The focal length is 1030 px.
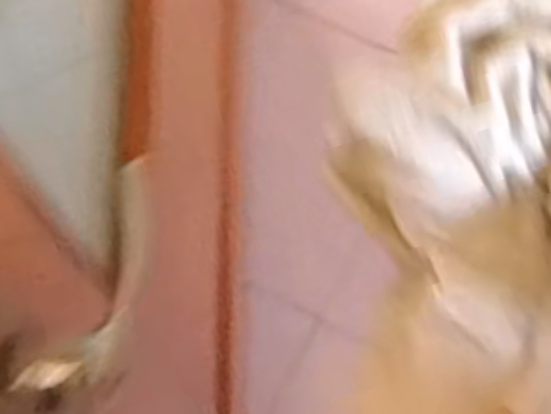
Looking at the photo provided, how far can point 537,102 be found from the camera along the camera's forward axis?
37.3 cm

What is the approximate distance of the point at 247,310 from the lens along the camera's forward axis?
1.300 metres

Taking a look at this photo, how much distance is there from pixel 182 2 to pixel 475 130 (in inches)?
34.47

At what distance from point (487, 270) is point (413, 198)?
41mm

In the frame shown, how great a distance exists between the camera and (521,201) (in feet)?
1.281

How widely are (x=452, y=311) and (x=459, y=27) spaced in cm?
10.9

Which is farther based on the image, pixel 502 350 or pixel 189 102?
pixel 189 102

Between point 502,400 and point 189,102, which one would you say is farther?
point 189,102

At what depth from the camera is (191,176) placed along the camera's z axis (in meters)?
1.264

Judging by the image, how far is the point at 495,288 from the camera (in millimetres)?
399

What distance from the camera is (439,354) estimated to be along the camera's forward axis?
15.73 inches

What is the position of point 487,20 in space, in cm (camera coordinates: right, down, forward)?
(8.1, -7.1, 38.5)

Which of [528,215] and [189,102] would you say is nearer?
[528,215]

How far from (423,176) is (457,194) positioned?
15 mm

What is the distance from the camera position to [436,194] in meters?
0.391

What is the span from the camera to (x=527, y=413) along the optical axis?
0.405m

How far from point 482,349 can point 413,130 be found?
9.0cm

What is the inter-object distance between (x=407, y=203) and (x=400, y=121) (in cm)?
3.2

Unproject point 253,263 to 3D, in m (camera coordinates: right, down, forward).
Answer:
(-0.027, 0.070, 1.297)

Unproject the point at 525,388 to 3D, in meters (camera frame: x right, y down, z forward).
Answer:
(0.099, 0.072, 0.405)

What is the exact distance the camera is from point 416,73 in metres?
0.383
